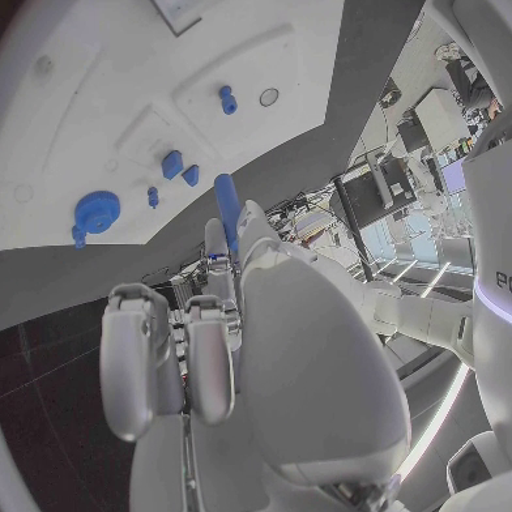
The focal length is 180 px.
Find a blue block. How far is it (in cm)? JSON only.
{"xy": [173, 163], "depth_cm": 15.2}
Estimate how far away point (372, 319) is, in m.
0.422
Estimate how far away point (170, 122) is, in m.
0.119
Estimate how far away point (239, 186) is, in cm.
32.4
